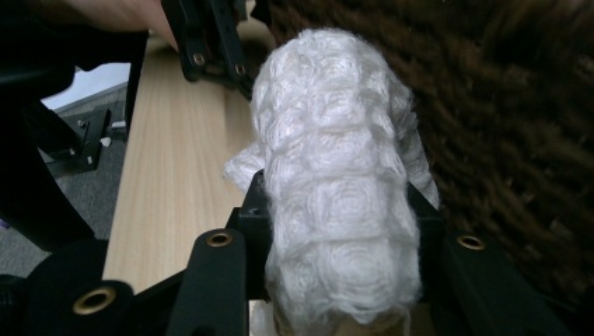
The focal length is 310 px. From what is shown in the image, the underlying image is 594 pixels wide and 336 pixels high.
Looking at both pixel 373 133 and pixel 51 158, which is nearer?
pixel 373 133

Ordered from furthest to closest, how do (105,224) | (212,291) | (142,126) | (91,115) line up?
(91,115), (105,224), (142,126), (212,291)

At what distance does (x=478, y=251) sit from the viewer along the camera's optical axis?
2.56 inches

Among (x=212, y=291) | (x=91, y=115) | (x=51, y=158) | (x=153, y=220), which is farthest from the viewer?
(x=91, y=115)

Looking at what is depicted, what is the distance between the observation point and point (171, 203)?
175 mm

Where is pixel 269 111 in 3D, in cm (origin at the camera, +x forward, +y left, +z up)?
(8.0, 0.7, 1.5)

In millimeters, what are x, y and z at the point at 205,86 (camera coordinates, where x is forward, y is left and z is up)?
(235, 71, 63)

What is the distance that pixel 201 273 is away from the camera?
0.192 ft

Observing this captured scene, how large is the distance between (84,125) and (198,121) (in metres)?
1.218

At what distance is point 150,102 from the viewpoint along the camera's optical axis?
229mm

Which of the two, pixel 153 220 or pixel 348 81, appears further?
pixel 153 220

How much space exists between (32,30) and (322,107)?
0.235 meters

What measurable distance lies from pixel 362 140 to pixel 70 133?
133.2 cm

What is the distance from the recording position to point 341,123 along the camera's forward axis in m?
0.069

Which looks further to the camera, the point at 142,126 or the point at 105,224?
the point at 105,224

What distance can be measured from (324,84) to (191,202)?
127mm

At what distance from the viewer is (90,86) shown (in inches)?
51.51

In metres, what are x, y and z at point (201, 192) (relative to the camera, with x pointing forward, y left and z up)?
(0.178, 0.056, -0.014)

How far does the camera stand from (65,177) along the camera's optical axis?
1038 millimetres

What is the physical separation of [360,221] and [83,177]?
1.222 meters

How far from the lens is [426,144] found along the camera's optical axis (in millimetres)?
88

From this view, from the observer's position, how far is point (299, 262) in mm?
63
